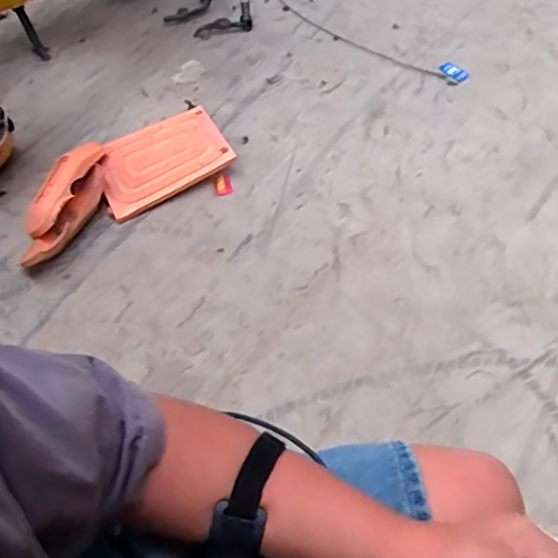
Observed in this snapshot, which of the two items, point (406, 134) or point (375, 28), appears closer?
point (406, 134)

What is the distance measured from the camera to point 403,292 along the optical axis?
118.6cm

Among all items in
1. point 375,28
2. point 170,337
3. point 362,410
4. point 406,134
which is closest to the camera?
point 362,410

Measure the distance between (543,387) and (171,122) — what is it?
1.073 meters

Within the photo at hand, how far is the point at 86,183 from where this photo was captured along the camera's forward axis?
4.297ft

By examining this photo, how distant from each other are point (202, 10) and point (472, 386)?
1.556 m

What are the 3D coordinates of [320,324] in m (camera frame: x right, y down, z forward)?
(0.087, 0.094, 1.147)

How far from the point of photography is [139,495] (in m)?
0.385

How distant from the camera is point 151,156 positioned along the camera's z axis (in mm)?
1386

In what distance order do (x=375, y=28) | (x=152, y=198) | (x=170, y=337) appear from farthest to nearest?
(x=375, y=28) > (x=152, y=198) > (x=170, y=337)

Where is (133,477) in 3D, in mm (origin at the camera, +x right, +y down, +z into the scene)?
(-97, 132, 380)

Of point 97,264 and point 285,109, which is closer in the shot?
point 97,264

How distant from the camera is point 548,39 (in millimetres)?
1706

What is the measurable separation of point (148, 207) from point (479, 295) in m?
0.779

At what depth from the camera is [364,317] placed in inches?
45.38

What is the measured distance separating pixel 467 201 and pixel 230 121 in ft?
2.243

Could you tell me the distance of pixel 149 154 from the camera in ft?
4.545

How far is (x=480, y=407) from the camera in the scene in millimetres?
1029

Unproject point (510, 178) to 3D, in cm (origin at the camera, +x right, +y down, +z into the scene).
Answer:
(58.1, -25.1, 136.4)

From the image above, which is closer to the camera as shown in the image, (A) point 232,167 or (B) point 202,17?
(A) point 232,167

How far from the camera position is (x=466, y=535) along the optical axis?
37.1cm

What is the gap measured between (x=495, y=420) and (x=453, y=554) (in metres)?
0.724

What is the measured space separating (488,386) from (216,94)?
43.27 inches
